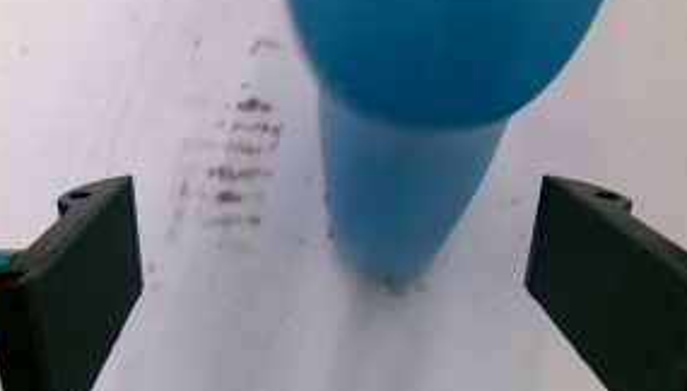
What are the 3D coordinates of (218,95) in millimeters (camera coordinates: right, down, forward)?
(-60, -47, 243)

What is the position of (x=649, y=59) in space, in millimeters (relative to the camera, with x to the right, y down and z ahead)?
(133, -60, 243)

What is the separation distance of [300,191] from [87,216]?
0.144 meters

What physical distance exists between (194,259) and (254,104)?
0.076 m

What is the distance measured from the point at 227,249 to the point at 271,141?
5.3 centimetres

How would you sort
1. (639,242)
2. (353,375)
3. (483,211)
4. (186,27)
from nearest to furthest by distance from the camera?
(639,242), (353,375), (483,211), (186,27)

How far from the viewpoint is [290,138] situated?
23.5 centimetres

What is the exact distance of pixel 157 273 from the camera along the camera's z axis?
21.6 centimetres

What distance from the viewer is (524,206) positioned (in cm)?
22.3

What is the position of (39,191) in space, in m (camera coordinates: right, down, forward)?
(-0.141, -0.002, 0.230)

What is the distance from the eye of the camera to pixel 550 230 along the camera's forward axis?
11.1 centimetres

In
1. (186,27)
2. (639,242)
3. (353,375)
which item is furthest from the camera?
(186,27)

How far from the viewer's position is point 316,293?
0.212 meters

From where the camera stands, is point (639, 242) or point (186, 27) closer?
point (639, 242)

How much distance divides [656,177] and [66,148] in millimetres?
259

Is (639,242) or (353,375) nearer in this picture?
(639,242)

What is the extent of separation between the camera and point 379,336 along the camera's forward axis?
8.13 inches

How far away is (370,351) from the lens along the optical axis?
205 millimetres

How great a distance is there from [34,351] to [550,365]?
0.605ft

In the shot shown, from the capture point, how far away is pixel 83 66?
0.251 m

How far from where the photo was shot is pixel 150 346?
20.6 centimetres

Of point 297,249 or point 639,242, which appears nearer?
point 639,242

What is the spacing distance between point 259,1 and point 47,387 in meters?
0.228
